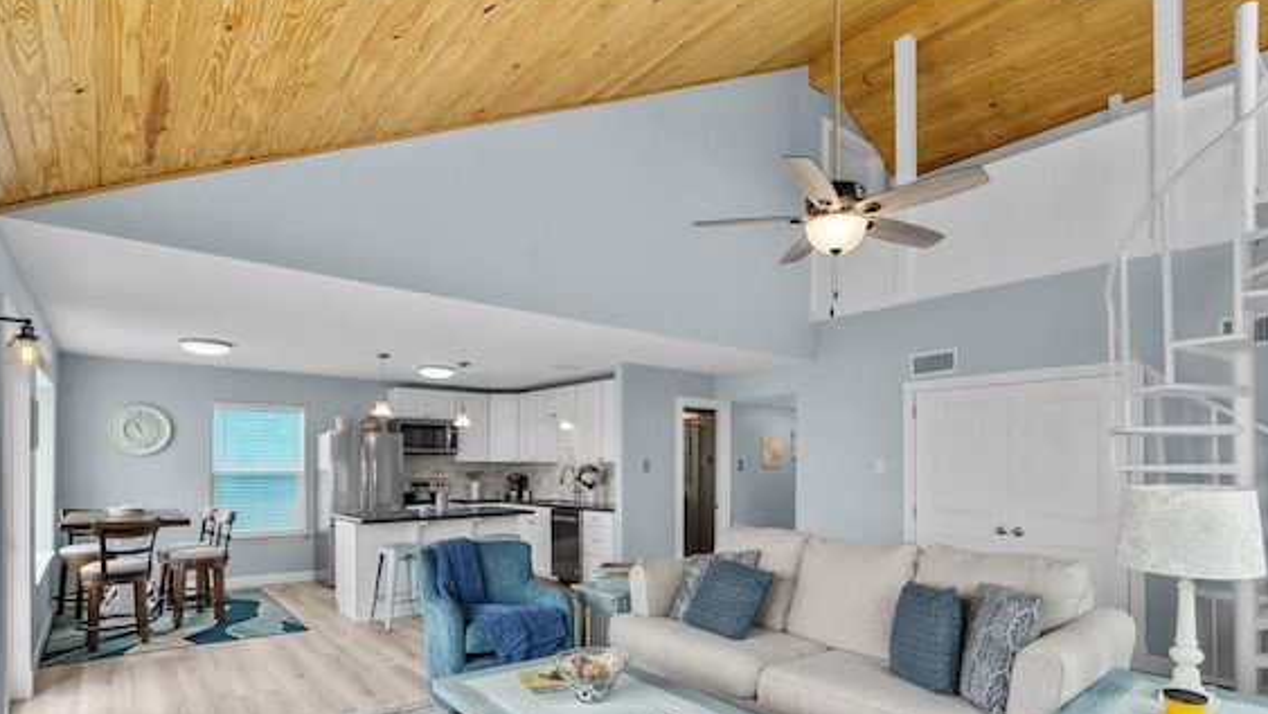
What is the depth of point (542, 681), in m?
2.650
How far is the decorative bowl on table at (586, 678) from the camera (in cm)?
245.3
